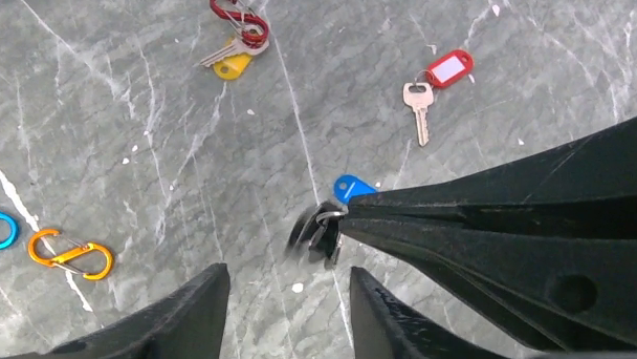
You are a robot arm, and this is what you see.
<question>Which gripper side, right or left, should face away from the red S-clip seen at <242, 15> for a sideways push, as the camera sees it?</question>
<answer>right</answer>
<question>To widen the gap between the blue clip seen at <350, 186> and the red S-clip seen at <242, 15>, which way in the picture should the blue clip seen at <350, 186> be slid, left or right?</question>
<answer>right</answer>
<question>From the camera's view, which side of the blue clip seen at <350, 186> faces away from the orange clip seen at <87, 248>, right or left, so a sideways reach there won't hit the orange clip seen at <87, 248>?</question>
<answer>right</answer>
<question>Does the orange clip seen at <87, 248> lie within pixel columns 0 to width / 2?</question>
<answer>yes</answer>
